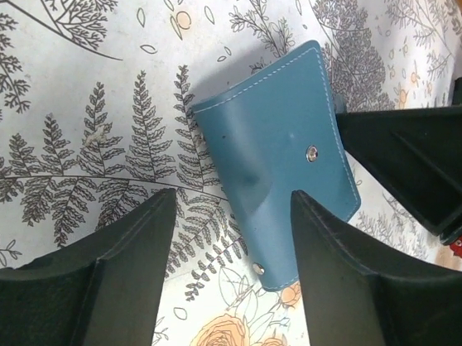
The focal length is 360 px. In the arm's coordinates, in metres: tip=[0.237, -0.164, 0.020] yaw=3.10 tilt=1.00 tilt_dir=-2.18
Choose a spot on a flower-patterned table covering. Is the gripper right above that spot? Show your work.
Flower-patterned table covering: at (60, 47)
Spot straight below the gripper: (206, 190)
Error right in the picture: about -0.060 m
Error up in the picture: about 0.057 m
Picture right, in the arm's axes = (cos(yaw), sin(yaw)) = (cos(3.10), sin(3.10)) = (-0.999, 0.042)
Picture up, in the arm's axes = (-sin(yaw), cos(yaw)) = (-0.042, -0.999)
Move = error right * picture right + error up * picture up = -0.060 * (-0.999, 0.042) + 0.057 * (-0.042, -0.999) = (0.058, -0.059) m
Goal = tip + move = (0.237, -0.164) + (0.058, -0.059) = (0.295, -0.223) m
Distance to move = sqrt(0.058^2 + (-0.059)^2) = 0.083 m
Lined up (within 0.02 m)? 0.083 >= 0.02, so no
